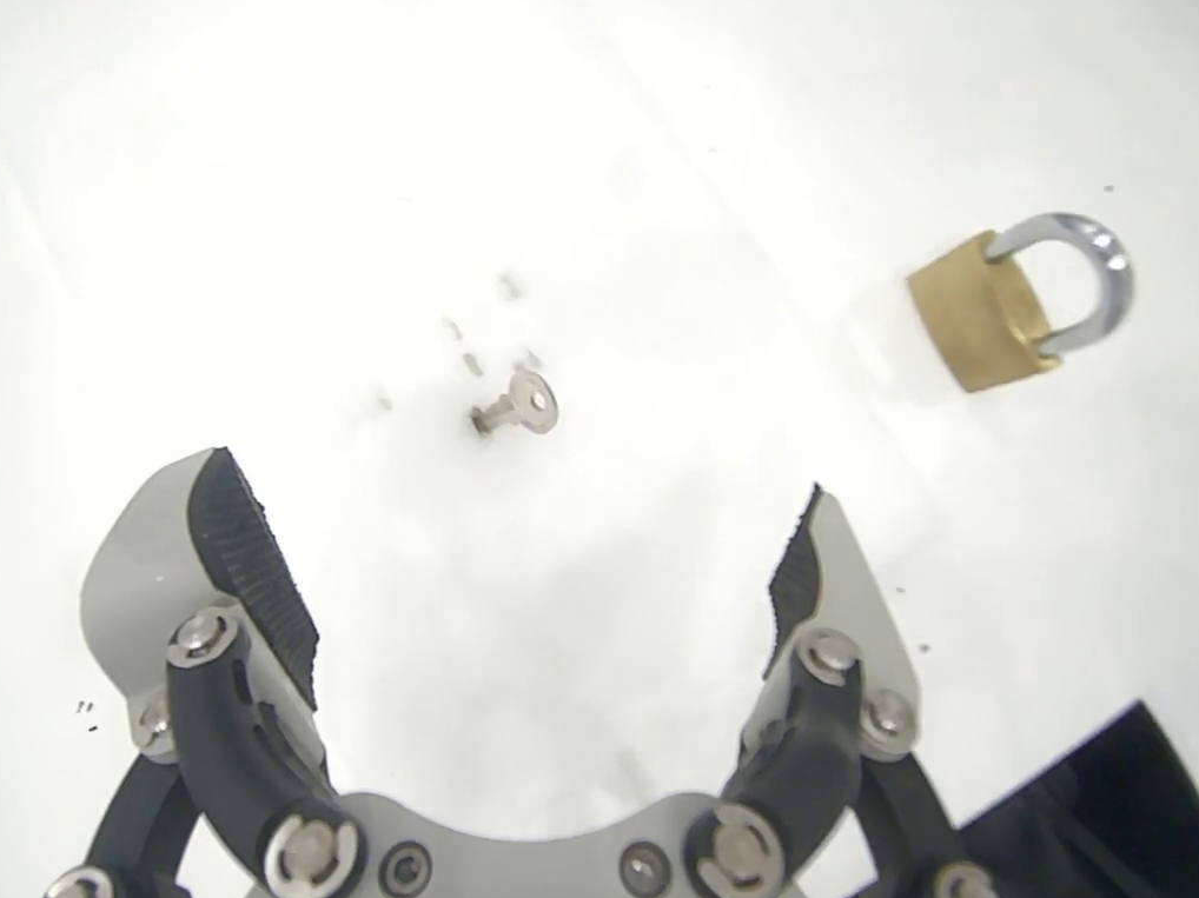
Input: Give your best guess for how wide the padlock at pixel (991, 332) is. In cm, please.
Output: 3.9 cm
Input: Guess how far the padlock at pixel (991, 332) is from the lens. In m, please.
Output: 0.161 m
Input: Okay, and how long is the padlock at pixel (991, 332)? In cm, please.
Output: 5.6 cm
